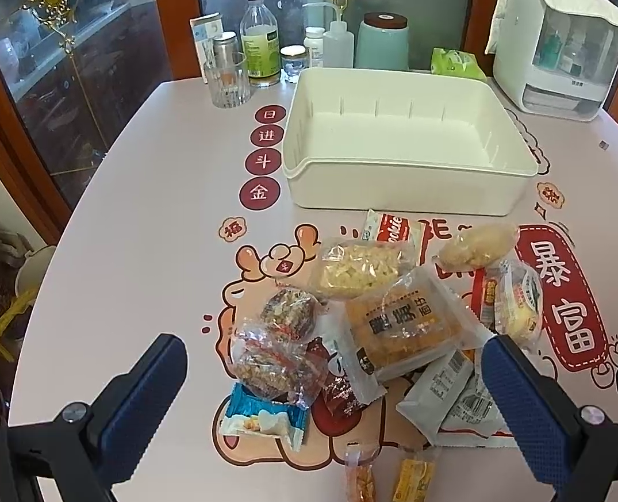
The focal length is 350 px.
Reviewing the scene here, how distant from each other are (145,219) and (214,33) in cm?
44.7

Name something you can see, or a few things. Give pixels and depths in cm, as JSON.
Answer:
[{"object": "red-and-white packet", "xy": [388, 229], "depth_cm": 40.4}, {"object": "table", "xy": [130, 204], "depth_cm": 47.2}, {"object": "white lidded appliance", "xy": [556, 49], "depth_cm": 47.6}, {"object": "blue packet", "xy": [265, 417], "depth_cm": 27.2}, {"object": "white rectangular tray", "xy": [403, 192], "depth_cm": 40.4}]

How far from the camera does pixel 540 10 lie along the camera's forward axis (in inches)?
16.29

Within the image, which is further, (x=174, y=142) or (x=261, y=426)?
(x=174, y=142)

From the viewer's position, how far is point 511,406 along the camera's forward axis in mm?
82

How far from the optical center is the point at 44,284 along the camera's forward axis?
39.3cm

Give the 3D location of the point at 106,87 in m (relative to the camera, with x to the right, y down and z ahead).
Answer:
(-0.624, -0.485, 0.863)

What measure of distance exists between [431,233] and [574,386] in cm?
25.5

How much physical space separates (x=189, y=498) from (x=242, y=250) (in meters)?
0.280

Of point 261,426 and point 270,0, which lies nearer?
point 261,426

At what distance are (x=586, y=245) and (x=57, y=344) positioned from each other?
0.713 metres

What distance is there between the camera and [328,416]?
295 millimetres

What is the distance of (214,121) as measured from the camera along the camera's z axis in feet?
1.938

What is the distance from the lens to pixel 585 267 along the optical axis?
36.7 centimetres

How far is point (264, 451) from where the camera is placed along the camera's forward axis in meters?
0.277

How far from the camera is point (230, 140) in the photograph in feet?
1.807

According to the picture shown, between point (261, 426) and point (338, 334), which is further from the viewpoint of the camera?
point (338, 334)

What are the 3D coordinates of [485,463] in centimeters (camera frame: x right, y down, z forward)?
(15.8, 19.7, 25.2)
